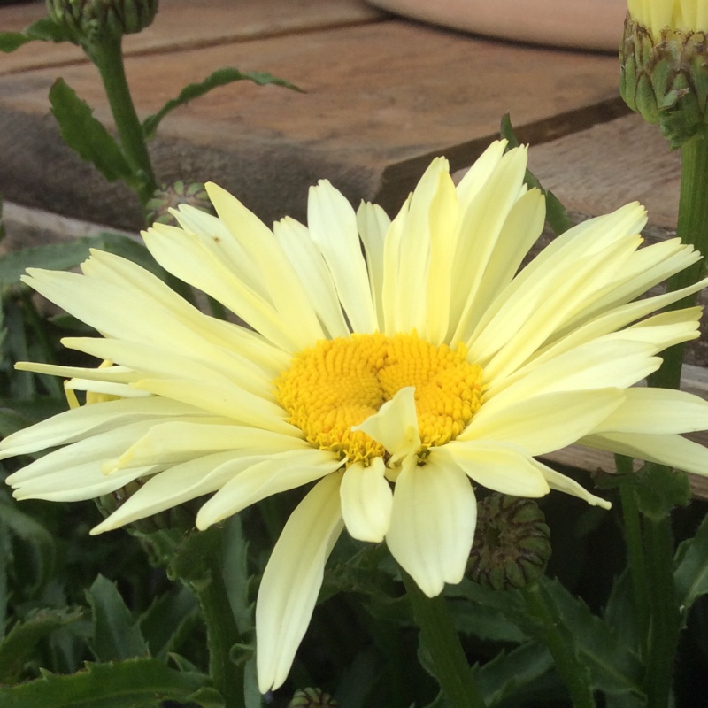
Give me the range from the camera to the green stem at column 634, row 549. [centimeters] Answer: 24.1 cm.
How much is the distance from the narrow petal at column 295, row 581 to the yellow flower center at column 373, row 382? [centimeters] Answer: 4.5 cm.
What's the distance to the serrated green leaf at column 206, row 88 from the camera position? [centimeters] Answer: 29.7 cm.
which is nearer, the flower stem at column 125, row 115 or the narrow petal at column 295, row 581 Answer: The narrow petal.
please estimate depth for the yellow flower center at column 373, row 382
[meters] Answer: 0.223 m.
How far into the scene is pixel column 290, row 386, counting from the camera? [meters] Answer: 0.221 m.
